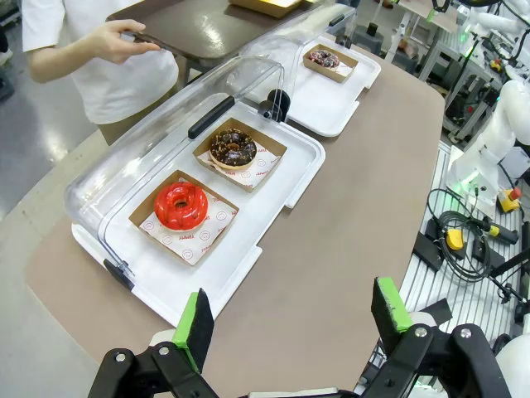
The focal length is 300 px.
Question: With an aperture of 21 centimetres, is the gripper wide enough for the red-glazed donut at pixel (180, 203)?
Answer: yep

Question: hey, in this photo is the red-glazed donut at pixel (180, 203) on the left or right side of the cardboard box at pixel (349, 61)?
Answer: left

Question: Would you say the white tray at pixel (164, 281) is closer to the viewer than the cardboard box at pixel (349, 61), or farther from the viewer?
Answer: closer

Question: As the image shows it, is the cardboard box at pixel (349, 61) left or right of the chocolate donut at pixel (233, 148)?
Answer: right

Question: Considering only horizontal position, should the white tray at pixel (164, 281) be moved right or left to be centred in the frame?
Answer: right

